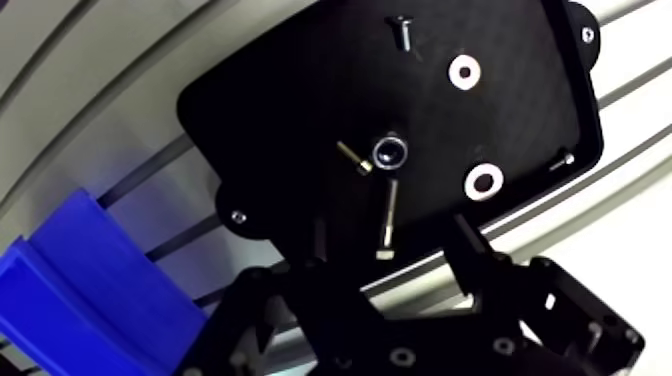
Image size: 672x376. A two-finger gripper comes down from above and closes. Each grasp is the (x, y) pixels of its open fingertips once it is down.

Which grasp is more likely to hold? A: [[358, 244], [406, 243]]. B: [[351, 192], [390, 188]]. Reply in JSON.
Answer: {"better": "A", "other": "slips"}

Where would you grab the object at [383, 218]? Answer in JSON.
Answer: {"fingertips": [[364, 229], [402, 227]]}

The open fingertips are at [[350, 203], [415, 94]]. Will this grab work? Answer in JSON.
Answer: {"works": true}

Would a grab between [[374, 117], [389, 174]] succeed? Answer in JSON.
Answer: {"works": true}

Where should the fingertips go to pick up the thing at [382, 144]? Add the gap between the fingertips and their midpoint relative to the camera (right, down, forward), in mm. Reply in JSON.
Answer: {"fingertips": [[372, 111], [384, 183]], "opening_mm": 41, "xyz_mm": [30, -22, 197]}

